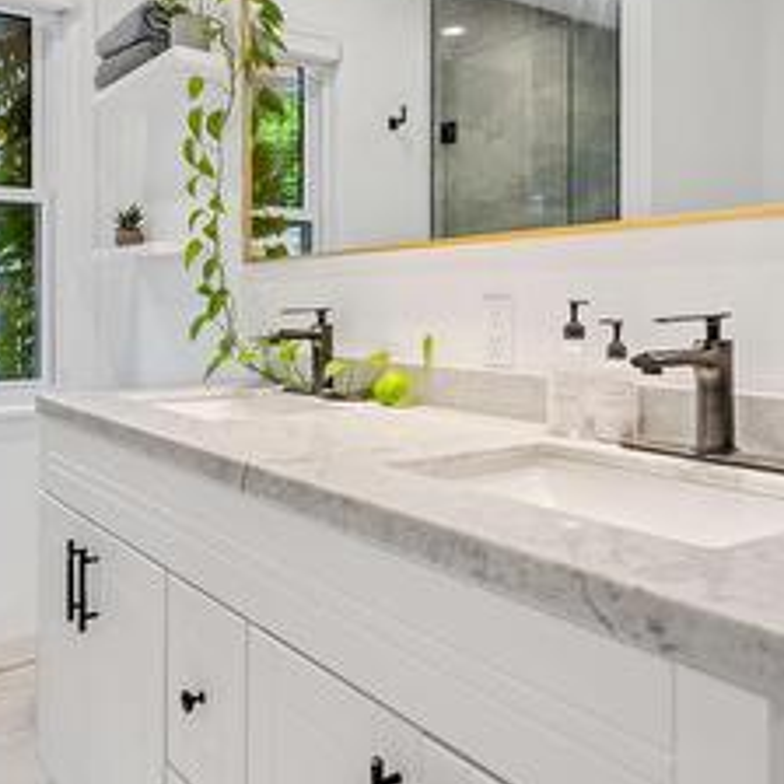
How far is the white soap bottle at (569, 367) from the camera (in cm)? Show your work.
Edges: (570, 298), (569, 437)
Physical span ≈ 21.1 cm
Span in pixels = √((570 - 569)² + (437 - 298)²) = 139 px
Focal length ≈ 850 px
Depth = focal length · physical span / span in pixels = 850 · 21.1 / 139 = 129.0 cm
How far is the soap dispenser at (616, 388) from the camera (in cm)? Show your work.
Edges: (616, 317), (615, 443)
Physical span ≈ 18.3 cm
Span in pixels = √((616 - 615)² + (443 - 317)²) = 126 px
Depth = focal length · physical span / span in pixels = 850 · 18.3 / 126 = 123.5 cm
